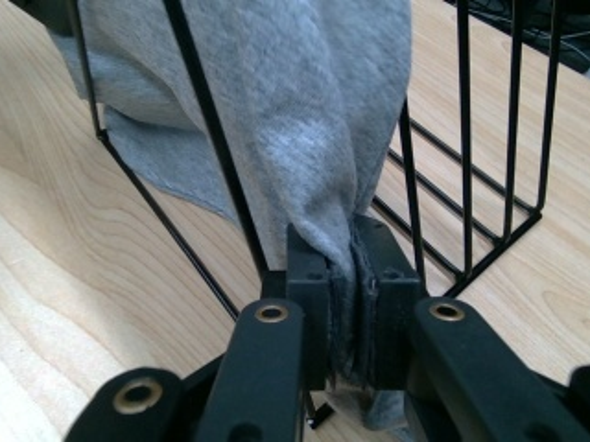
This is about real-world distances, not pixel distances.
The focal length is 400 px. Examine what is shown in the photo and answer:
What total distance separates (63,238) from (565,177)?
27.5cm

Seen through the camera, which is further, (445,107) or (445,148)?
(445,107)

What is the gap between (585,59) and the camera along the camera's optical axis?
1.422 metres

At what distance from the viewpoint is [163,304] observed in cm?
17.6

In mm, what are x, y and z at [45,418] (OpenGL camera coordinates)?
(-93, -74, -149)

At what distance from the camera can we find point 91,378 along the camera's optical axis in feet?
0.517

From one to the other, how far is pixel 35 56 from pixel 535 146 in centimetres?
33.2

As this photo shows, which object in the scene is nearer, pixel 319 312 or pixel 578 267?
pixel 319 312

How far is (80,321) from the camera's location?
6.70 inches

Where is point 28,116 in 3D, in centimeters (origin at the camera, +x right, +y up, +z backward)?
(-15.8, 6.2, -23.8)

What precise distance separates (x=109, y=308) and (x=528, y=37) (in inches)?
70.21

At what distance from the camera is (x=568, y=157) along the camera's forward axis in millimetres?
242

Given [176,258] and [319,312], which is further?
[176,258]

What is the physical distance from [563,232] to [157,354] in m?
0.209

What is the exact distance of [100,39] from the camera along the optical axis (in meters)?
0.173

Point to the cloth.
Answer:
[306, 111]

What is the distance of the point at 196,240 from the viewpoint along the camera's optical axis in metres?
0.196

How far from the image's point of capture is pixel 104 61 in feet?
0.604
